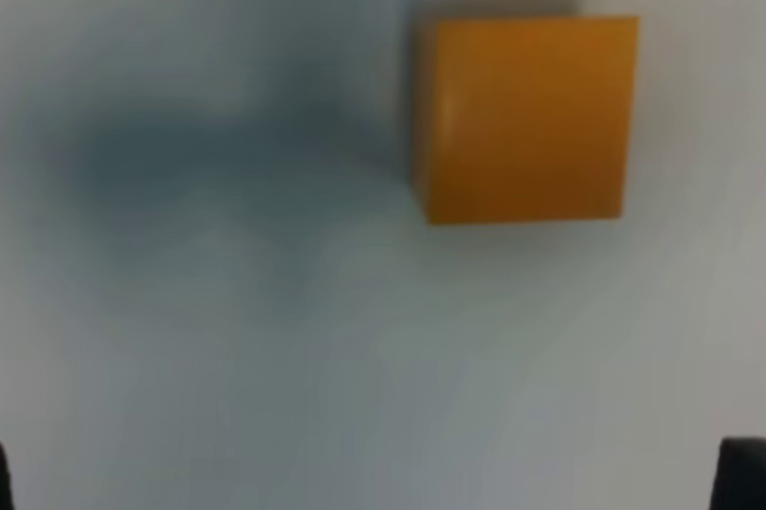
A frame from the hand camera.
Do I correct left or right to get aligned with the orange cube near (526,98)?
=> right
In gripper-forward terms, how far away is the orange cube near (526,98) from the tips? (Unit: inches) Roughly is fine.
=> 4
